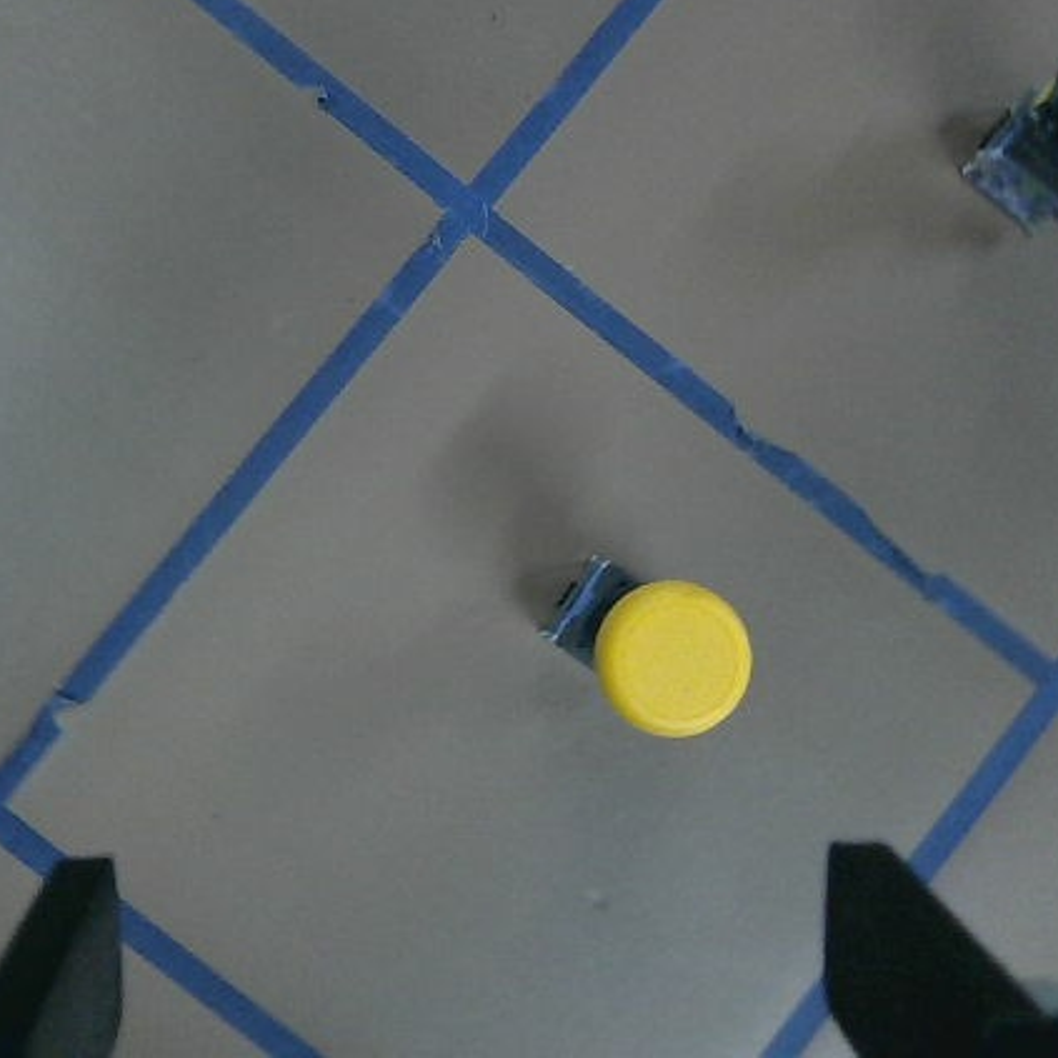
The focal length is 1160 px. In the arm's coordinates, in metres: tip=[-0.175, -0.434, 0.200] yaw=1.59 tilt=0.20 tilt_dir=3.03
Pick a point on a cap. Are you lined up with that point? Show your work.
Cap: at (669, 644)
Where the gripper would land: (404, 699)
Error right in the image ~ 0.063 m
Error up in the image ~ 0.021 m
Image right, in the arm's axes = (cos(yaw), sin(yaw)) = (cos(1.59), sin(1.59)) = (-0.019, 1.000)
Image up, in the arm's axes = (-sin(yaw), cos(yaw)) = (-1.000, -0.019)
Move = error right * image right + error up * image up = 0.063 * (-0.019, 1.000) + 0.021 * (-1.000, -0.019) = (-0.022, 0.063) m
New position = tip + move = (-0.175, -0.434) + (-0.022, 0.063) = (-0.197, -0.371) m
Length of the move = sqrt((-0.022)**2 + 0.063**2) = 0.067 m
Lined up (within 0.02 m)? 0.067 >= 0.02, so no
